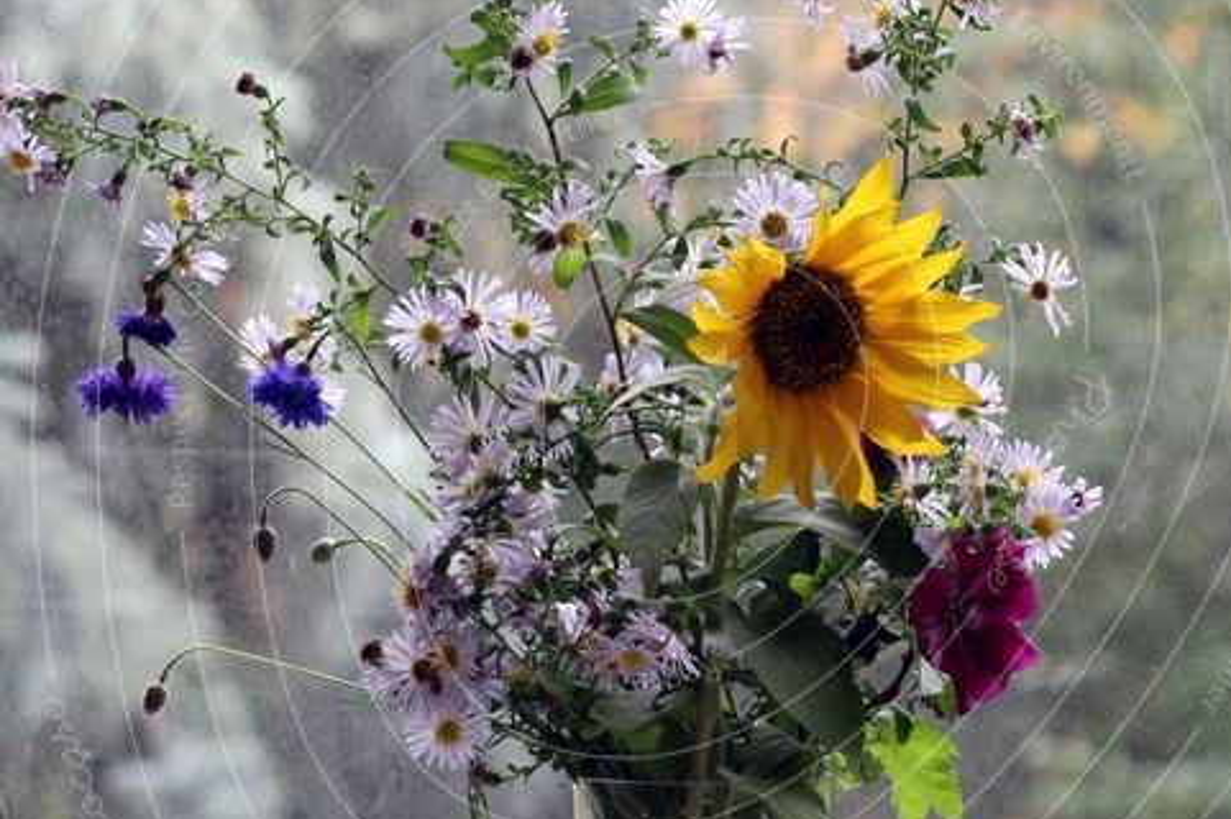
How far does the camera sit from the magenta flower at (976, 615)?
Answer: The magenta flower at (976, 615) sits about 4.0 ft away.
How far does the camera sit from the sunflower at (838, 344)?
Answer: Somewhere near 4.0 ft.
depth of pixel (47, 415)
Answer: 4.7 ft.
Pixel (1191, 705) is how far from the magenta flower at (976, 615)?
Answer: I'd say 0.8 ft.
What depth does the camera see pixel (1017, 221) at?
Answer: Somewhere near 4.8 ft.
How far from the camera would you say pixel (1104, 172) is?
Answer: Approximately 4.8 ft.
